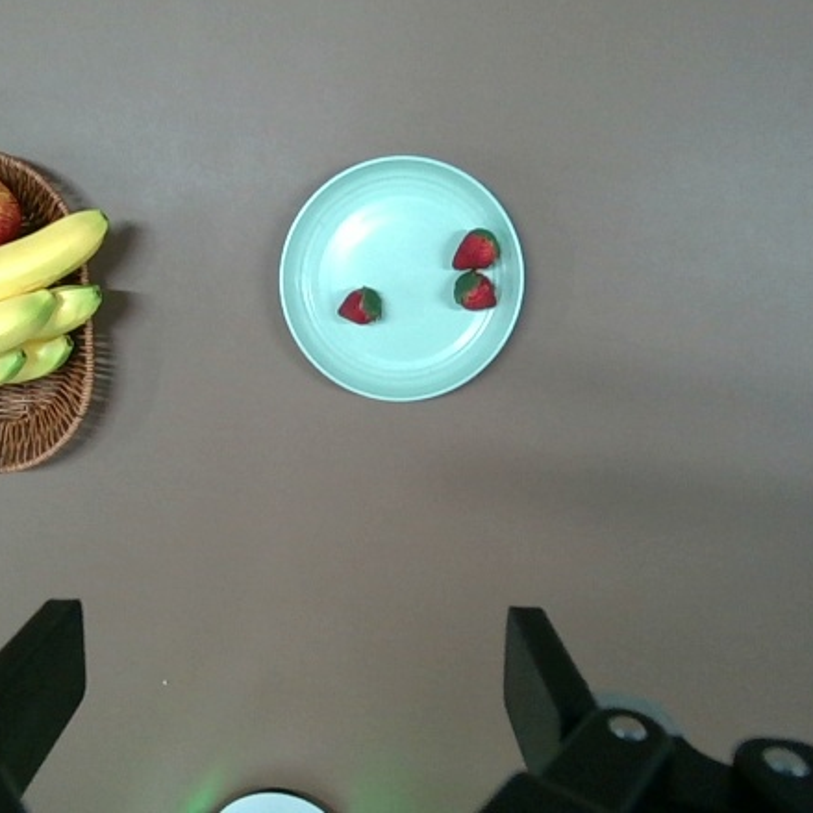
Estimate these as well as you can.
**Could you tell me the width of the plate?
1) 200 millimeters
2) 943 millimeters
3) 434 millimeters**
1

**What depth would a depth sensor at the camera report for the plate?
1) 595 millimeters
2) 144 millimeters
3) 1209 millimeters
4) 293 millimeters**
1

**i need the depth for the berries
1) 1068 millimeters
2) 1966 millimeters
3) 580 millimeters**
3

